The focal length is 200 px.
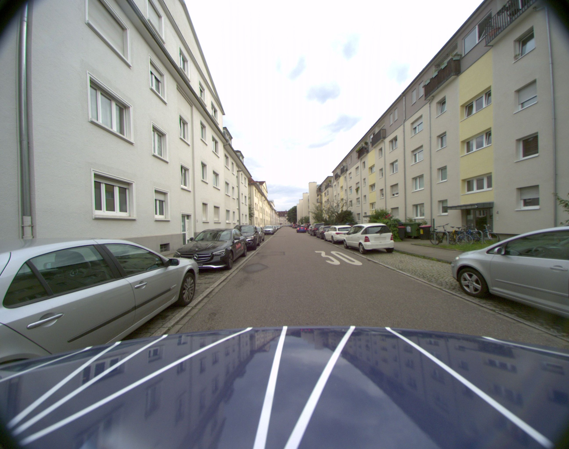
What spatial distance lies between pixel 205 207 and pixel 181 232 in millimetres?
4146

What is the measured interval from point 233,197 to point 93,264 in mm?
23604

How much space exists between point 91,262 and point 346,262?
27.2 ft

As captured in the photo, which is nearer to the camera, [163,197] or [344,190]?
[163,197]

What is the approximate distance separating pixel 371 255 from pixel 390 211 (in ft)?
55.7

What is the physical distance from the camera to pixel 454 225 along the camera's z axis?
15342 mm

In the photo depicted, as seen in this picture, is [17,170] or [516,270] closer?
[516,270]

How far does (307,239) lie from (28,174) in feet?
66.7

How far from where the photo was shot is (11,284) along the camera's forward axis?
1562mm

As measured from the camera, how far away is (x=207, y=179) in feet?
52.4

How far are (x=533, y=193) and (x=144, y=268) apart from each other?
56.5 feet

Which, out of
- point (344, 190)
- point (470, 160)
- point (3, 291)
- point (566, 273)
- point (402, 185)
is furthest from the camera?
point (344, 190)

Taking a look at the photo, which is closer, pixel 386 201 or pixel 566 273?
pixel 566 273

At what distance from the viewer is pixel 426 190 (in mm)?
18210

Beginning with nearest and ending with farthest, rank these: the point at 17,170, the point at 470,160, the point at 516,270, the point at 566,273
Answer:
the point at 566,273
the point at 516,270
the point at 17,170
the point at 470,160

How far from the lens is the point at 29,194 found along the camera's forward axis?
484 cm

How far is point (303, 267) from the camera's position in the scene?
7.77 metres

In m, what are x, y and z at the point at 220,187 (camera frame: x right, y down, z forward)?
(-6.23, -3.72, 19.03)

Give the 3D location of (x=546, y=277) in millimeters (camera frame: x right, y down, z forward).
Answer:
(3913, 767, 3003)

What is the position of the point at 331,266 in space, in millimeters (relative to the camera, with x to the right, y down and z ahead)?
(1815, 1583, 7869)

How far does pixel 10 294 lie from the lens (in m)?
1.52

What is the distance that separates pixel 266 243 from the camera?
18.0 m

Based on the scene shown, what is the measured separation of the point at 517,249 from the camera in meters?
3.54
